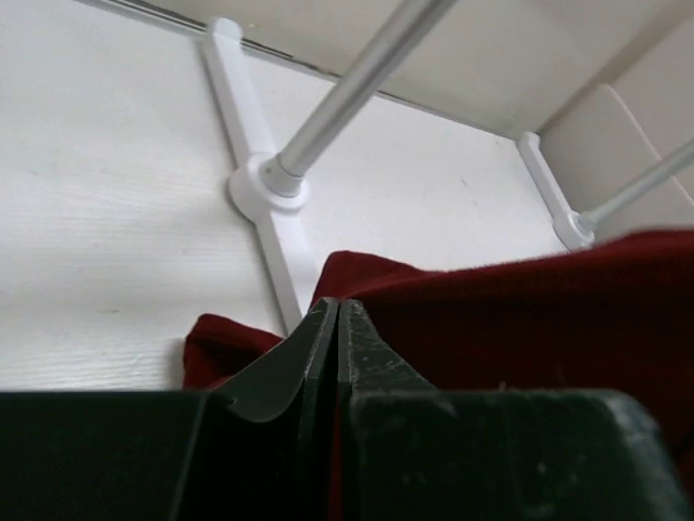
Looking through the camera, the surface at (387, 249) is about 18.2 inches away.
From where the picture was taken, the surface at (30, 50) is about 13.5 inches away.
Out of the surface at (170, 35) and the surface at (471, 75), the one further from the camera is the surface at (471, 75).
